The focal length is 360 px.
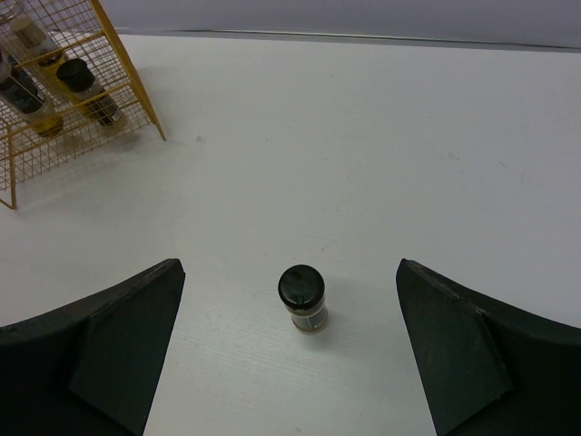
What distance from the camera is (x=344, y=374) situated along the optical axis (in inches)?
14.35

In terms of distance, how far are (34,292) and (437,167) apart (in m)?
0.555

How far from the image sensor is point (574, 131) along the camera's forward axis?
1.568 ft

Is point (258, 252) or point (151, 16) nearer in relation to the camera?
point (258, 252)

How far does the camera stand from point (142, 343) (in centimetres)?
11.0

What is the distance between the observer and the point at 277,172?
508 millimetres

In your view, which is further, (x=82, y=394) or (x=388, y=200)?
(x=388, y=200)

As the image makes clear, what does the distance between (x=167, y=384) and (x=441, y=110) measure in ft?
1.683

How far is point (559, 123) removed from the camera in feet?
1.601

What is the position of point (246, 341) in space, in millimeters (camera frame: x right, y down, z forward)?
(-45, 138, 394)

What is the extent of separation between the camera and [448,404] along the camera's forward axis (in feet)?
0.324

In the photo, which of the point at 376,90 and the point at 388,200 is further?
the point at 376,90

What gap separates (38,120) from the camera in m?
0.512

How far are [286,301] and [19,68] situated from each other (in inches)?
17.61

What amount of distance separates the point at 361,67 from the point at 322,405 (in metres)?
0.509

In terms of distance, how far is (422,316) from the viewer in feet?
0.388

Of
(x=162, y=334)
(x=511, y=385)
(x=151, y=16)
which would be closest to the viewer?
(x=511, y=385)

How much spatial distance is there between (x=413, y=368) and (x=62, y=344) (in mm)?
358

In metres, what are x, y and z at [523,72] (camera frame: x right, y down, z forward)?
(0.364, -0.222, 0.544)

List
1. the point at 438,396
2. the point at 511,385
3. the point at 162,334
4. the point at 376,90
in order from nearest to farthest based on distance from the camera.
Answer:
the point at 511,385 < the point at 438,396 < the point at 162,334 < the point at 376,90

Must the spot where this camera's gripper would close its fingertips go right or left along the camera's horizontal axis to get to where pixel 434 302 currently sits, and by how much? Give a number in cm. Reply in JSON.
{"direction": "right", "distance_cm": 4.5}

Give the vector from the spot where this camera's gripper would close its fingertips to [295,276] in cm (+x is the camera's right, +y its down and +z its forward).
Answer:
(0.7, 3.2, 16.7)

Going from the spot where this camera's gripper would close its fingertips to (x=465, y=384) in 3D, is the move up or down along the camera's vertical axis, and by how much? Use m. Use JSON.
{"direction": "down", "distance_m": 0.022}

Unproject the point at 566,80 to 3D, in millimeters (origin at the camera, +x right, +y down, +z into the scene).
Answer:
(414, -202, 525)

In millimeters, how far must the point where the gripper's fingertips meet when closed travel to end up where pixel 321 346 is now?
263

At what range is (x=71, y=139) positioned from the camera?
23.59 inches

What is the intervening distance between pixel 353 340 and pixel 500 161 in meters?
0.308
